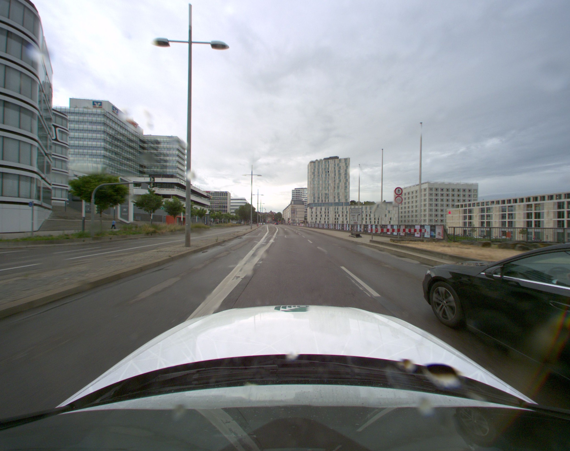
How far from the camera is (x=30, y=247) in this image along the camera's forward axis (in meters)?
14.7

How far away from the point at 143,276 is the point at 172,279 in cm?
122

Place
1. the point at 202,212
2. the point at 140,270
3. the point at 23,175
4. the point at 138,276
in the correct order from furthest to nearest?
the point at 202,212 → the point at 23,175 → the point at 140,270 → the point at 138,276

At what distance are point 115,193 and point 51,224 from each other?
14207mm

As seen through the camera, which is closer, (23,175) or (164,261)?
(164,261)

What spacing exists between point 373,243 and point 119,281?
12.2 m

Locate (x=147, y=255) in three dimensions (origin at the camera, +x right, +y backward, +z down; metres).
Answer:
(-6.00, -9.04, 1.31)

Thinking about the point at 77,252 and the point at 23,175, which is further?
the point at 23,175

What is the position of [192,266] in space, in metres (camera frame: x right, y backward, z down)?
(-3.43, -7.61, 1.48)

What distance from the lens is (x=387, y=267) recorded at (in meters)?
7.16

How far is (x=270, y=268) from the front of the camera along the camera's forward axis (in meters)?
7.25

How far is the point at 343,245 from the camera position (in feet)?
46.8

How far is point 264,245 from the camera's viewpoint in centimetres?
1432

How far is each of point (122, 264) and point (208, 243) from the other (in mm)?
7358

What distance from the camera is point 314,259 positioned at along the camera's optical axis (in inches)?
340

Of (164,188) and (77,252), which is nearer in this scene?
(77,252)

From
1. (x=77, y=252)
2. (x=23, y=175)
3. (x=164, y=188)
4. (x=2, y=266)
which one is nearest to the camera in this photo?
(x=2, y=266)

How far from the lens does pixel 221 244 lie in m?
15.1

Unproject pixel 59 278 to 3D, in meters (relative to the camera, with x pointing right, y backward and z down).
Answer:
(-5.83, -5.42, 1.34)

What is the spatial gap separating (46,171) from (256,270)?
3852 centimetres

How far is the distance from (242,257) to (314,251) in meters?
3.76

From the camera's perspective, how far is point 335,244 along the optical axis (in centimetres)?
1430

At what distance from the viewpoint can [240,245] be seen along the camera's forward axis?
48.8ft
